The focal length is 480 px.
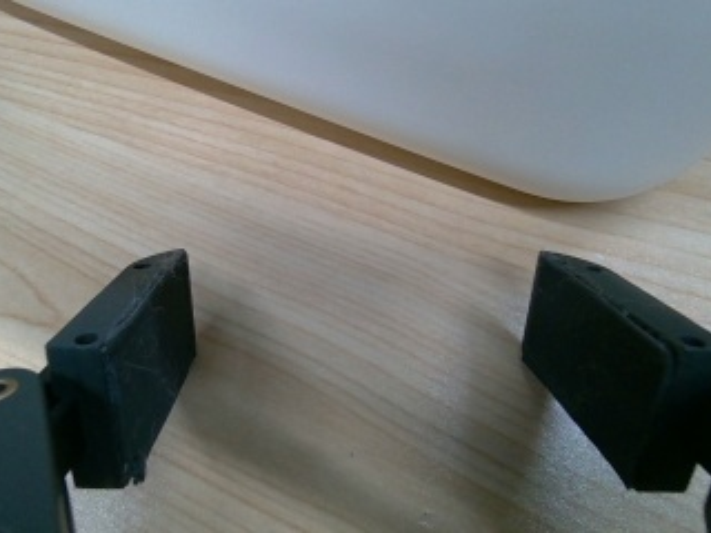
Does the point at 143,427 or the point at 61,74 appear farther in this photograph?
the point at 61,74

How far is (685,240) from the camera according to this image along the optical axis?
0.124 m

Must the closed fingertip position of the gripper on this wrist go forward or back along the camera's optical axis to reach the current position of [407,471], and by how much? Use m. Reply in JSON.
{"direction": "back", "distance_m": 0.019}

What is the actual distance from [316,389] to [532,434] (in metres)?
0.044

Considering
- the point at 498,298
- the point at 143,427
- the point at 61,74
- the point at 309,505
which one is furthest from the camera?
the point at 61,74

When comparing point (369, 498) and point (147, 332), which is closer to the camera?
point (147, 332)

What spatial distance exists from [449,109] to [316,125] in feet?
0.124

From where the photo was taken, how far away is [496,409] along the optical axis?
0.101 metres

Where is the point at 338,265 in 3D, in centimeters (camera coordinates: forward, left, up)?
(11.4, 0.4, 0.0)

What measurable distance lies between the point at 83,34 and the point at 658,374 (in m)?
0.174

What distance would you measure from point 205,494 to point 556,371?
67 millimetres

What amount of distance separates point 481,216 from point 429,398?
4.8cm

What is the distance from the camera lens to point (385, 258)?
0.116m

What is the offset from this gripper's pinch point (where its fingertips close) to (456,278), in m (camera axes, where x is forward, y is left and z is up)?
(0.001, -0.023, 0.004)

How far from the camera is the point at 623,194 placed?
12.1cm

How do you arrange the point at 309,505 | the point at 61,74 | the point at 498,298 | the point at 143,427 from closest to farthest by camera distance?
the point at 143,427, the point at 309,505, the point at 498,298, the point at 61,74

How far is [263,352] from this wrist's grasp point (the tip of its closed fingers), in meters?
0.025

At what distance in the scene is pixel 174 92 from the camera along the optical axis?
137mm

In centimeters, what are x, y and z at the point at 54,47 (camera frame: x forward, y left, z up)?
(14.3, 9.4, 6.9)

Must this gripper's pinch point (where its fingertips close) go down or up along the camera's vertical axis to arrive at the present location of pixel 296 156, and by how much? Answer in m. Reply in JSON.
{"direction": "up", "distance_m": 0.036}

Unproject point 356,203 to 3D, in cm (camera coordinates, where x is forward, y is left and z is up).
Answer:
(12.2, 0.0, 1.6)

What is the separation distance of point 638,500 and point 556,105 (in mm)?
81

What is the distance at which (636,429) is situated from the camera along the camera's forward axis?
69mm

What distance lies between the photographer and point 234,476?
9.1 centimetres

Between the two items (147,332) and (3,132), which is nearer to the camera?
(147,332)

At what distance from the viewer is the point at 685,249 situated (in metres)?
0.123

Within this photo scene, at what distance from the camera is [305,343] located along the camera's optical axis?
10.4 cm
